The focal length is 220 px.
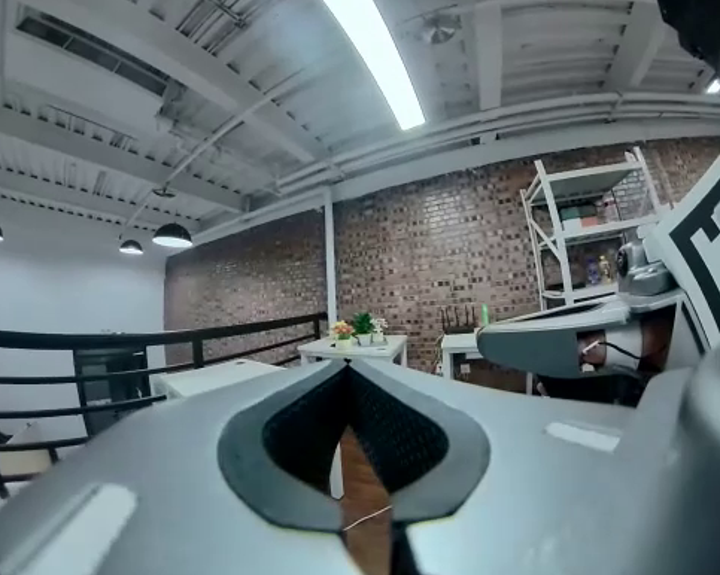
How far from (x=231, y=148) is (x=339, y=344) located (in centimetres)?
242.5

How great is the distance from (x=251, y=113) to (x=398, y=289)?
215.4 centimetres

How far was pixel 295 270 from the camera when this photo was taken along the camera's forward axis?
2.965 metres

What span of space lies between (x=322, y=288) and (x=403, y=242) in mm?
1138

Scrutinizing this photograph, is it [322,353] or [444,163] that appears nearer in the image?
[322,353]

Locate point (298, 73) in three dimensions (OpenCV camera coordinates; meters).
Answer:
(-0.394, -1.405, 1.050)

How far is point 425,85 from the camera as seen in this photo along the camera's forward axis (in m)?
1.499

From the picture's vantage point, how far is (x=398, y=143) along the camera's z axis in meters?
1.956

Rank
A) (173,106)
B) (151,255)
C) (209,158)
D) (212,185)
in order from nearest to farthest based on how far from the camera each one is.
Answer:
(173,106) → (209,158) → (212,185) → (151,255)

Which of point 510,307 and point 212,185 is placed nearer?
point 510,307

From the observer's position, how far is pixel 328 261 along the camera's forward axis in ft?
8.413

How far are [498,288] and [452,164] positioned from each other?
53.56 inches

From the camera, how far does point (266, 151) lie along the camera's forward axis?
2.263 metres

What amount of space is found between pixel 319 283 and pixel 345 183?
1.320 meters

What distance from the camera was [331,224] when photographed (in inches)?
100.98

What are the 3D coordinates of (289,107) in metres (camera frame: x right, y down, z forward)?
(-0.666, -1.711, 1.674)

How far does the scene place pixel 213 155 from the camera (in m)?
1.886

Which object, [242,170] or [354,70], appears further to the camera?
[242,170]

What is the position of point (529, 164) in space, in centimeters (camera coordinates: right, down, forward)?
(174.4, -116.5, 176.1)

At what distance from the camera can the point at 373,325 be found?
5.982ft

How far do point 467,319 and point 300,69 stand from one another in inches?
105.61

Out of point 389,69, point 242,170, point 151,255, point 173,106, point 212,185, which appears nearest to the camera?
point 389,69

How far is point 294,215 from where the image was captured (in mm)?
2990
